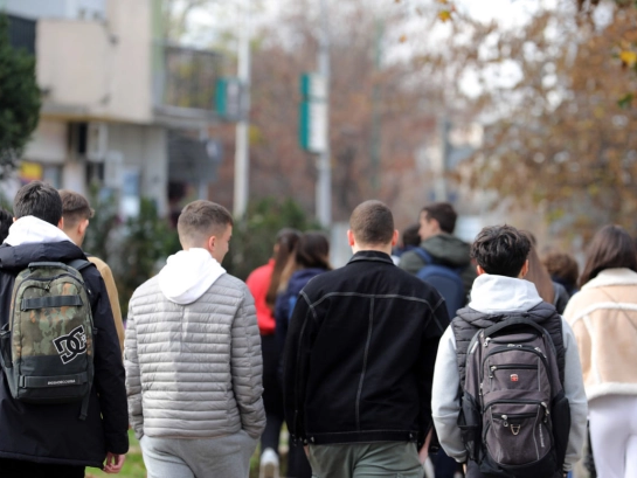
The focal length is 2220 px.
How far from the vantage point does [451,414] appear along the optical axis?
33.2ft

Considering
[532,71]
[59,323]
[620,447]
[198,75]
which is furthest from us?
[198,75]

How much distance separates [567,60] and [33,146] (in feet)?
32.8

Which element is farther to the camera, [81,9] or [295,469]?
[81,9]

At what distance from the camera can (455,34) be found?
3299cm

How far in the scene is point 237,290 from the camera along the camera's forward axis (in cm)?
1081

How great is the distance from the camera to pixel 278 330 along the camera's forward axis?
17532 mm

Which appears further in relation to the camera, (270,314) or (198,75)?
(198,75)

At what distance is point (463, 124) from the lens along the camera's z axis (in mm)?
63392

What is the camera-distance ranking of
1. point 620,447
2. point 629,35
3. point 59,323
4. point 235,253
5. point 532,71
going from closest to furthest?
point 59,323 → point 620,447 → point 629,35 → point 235,253 → point 532,71

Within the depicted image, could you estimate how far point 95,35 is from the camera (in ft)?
135

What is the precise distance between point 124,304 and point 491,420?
19507mm

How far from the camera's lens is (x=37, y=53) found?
133 feet

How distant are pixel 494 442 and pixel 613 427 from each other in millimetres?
3700

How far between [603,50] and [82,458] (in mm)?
26640

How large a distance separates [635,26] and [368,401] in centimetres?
1140

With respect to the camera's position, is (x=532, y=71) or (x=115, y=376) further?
(x=532, y=71)

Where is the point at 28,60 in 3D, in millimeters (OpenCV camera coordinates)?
(-2703, -1667, 20712)

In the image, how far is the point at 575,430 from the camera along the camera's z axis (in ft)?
33.1

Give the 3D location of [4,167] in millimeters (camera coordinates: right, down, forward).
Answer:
(-2918, -662, 20619)

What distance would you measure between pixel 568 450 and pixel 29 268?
8.46 feet

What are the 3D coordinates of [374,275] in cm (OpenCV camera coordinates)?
(29, 18, 1132)

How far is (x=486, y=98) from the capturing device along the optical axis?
40802 millimetres
